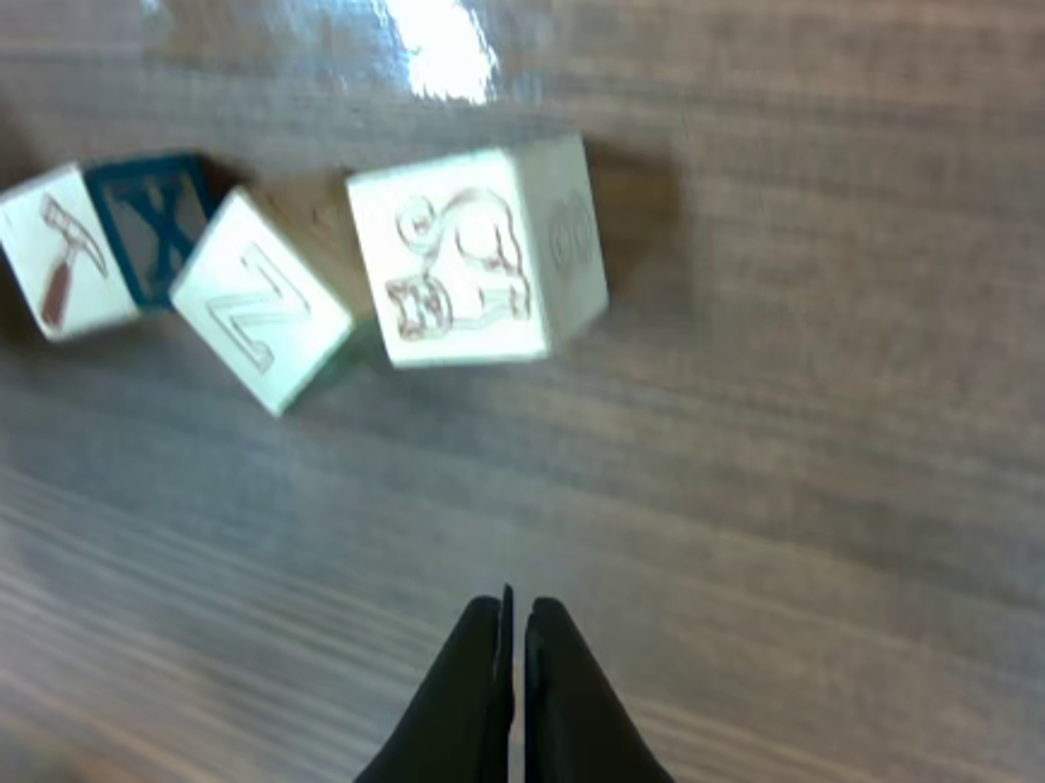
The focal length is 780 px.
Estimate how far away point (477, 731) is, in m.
0.062
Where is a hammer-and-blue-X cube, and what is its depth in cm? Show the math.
Pixel: (99, 225)
Endpoints: (89, 166), (140, 317)
Size in the image = sqrt((140 - 89)^2 + (317 - 166)^2) = 159 px
Actual size: about 2.9 cm
Distance from the camera = focal length * actual size / size in the image = 780 * 2.9 / 159 = 14.2 cm
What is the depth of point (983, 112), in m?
0.111
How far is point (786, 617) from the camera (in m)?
0.150
